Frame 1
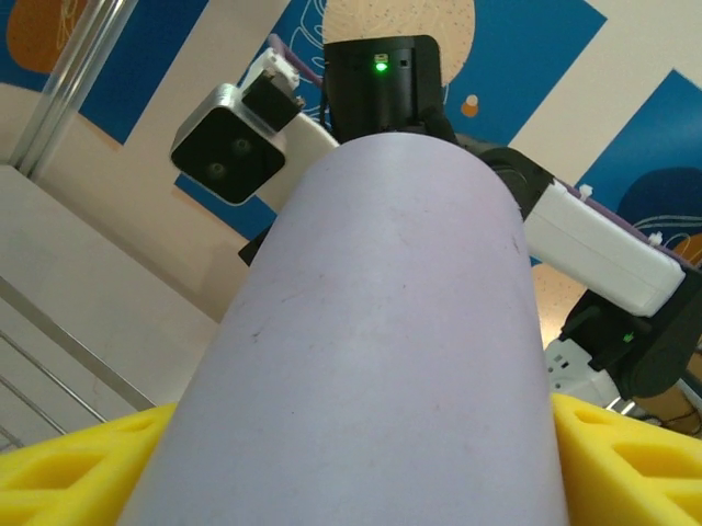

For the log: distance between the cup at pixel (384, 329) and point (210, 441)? 31 millimeters
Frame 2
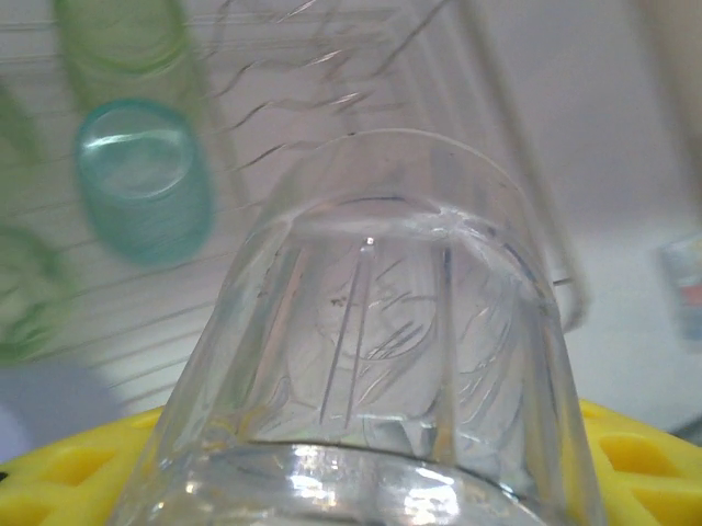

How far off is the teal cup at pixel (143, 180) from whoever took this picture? 200 millimeters
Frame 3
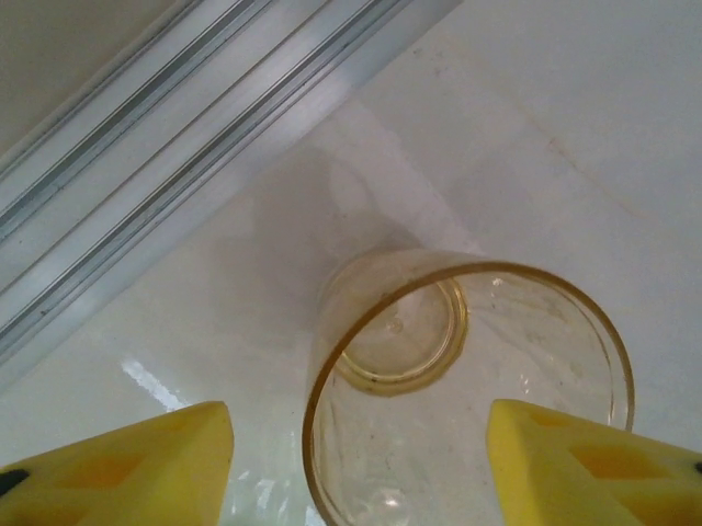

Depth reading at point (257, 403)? 164 millimeters
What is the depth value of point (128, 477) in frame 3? 63 millimeters
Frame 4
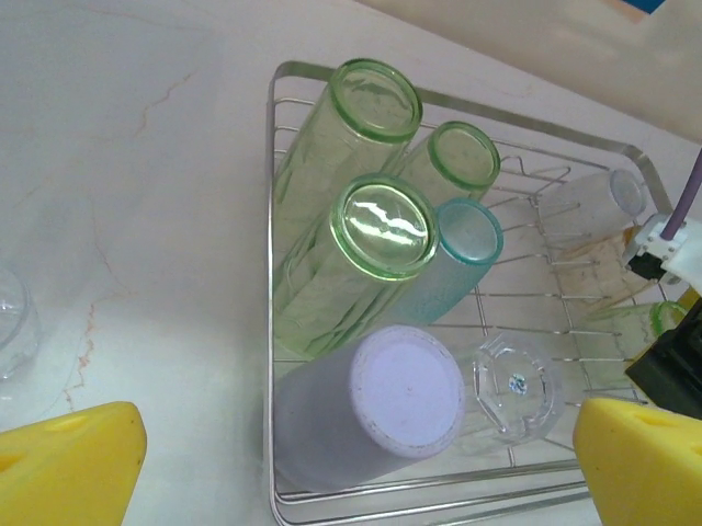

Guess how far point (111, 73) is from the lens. 390 millimeters
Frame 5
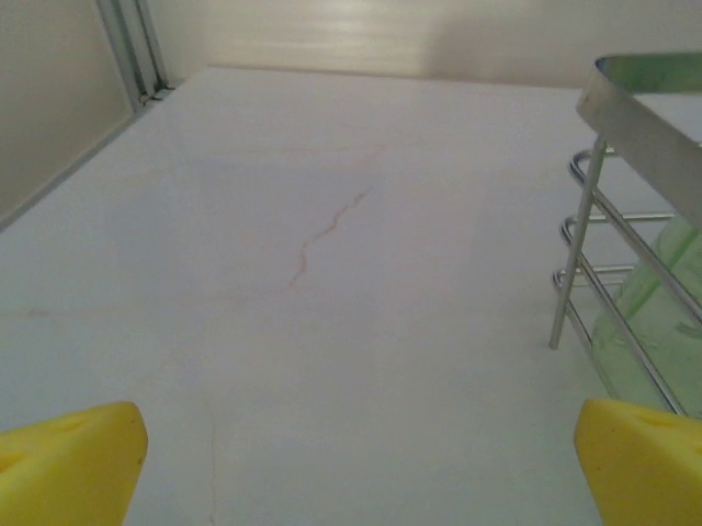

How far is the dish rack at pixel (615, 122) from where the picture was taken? 114 millimeters
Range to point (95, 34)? 410 millimeters
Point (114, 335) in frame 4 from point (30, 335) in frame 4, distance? 49 millimeters
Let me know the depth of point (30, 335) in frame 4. 282 millimeters
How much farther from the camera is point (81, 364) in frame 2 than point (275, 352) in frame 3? 116 millimeters
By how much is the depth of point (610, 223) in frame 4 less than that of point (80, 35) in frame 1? 274 millimeters
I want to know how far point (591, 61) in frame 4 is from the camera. 648 millimeters
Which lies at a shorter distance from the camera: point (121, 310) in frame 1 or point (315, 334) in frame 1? point (315, 334) in frame 1
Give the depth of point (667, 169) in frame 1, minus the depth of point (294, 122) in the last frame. 305 millimeters
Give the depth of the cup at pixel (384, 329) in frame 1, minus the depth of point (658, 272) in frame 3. -108 millimeters
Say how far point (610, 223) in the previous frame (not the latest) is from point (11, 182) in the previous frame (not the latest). 519 millimeters
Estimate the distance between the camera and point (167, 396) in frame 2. 291 millimeters
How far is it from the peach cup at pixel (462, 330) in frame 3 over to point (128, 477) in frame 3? 129 millimeters
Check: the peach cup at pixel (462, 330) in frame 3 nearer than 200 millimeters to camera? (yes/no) yes
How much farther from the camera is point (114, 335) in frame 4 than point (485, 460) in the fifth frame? 148 millimeters
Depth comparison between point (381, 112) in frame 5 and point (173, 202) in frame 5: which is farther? point (381, 112) in frame 5
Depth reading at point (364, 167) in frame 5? 312 millimeters
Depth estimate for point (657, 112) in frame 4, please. 727 millimeters
